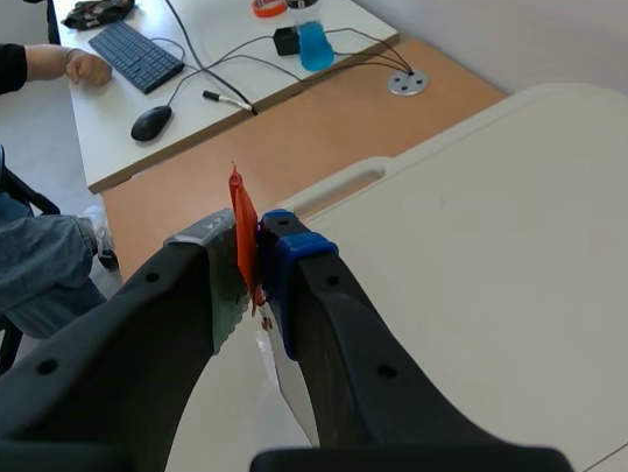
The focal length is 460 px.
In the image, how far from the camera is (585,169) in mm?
385

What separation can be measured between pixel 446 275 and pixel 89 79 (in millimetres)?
1025

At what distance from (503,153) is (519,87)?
1.330 feet

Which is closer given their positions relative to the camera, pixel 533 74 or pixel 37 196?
pixel 533 74

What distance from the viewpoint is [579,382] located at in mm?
294

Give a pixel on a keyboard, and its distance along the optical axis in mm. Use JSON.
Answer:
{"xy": [139, 54], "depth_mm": 1085}

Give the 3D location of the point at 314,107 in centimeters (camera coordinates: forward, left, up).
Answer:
(85.5, 0.0, 24.3)

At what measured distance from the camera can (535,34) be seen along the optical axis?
65.2 centimetres

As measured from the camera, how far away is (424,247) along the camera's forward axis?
37.5 centimetres

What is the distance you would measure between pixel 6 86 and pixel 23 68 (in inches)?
2.63

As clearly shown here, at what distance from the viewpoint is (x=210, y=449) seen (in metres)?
0.315

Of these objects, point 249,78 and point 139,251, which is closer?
point 139,251

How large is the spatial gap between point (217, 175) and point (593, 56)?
58.8 cm

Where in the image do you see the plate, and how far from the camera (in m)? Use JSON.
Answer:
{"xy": [284, 380], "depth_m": 0.332}

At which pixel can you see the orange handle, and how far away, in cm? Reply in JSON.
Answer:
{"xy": [244, 240], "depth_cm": 11.3}

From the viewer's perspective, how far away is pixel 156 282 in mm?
87

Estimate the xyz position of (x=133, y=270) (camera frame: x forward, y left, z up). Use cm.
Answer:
(71.0, 28.4, -5.5)

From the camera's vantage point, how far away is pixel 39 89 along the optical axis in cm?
259.9

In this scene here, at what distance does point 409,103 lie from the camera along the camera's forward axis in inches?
31.80

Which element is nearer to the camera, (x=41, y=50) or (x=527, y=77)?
(x=527, y=77)
